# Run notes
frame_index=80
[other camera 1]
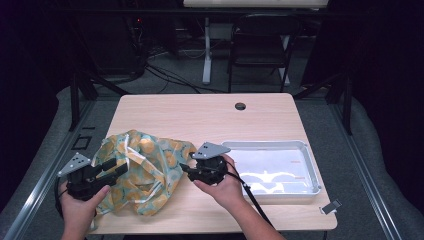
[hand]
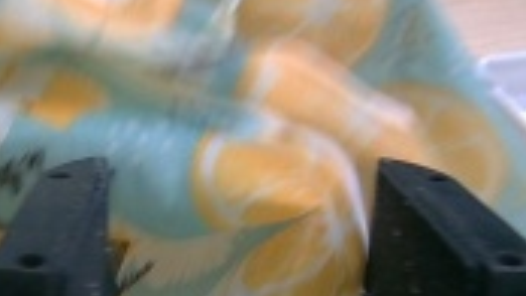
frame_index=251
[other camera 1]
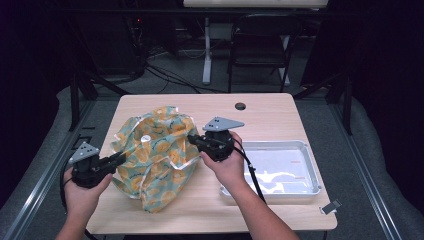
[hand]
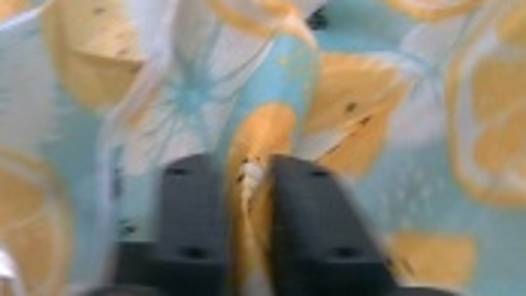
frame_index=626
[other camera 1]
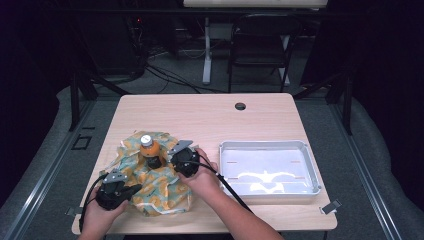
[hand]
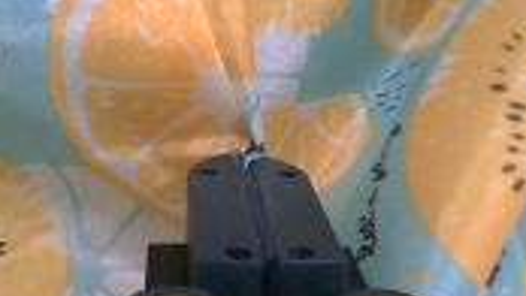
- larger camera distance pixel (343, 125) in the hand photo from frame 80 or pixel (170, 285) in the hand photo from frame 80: Pixel (343, 125) in the hand photo from frame 80.
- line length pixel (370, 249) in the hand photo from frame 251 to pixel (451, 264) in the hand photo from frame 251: 62 mm.
